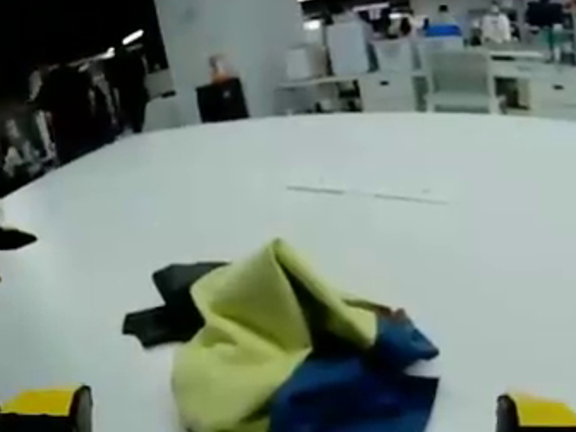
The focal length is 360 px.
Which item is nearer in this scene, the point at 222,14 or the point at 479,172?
the point at 479,172

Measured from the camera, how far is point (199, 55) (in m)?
2.996

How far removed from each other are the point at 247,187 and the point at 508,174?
0.489 m

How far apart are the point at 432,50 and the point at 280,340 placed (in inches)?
93.10

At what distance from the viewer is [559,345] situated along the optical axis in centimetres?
23.0

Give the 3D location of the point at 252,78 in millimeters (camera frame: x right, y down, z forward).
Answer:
(-297, -1182, 2955)

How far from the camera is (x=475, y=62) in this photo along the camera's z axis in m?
1.909

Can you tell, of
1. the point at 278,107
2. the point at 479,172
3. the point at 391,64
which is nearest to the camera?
the point at 479,172

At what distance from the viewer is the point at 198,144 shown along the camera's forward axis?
121.2cm

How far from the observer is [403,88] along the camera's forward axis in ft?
7.378

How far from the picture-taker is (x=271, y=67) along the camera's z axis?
10.155 ft

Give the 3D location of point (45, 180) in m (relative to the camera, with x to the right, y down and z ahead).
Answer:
(-1.136, -0.173, 1.434)

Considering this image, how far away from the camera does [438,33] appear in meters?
2.305

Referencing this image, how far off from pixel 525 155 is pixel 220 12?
9.221ft

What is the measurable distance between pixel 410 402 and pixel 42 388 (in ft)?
1.184

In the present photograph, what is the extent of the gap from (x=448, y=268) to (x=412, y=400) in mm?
182

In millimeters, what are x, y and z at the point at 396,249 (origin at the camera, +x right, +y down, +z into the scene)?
(129, 39, 418)

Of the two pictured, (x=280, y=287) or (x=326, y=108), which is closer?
(x=280, y=287)

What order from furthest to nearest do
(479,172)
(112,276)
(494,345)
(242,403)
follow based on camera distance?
(479,172)
(112,276)
(494,345)
(242,403)

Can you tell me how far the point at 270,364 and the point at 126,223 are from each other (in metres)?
0.535

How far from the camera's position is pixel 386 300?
0.341 metres

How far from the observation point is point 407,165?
660 millimetres

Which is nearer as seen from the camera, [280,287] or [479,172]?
[280,287]
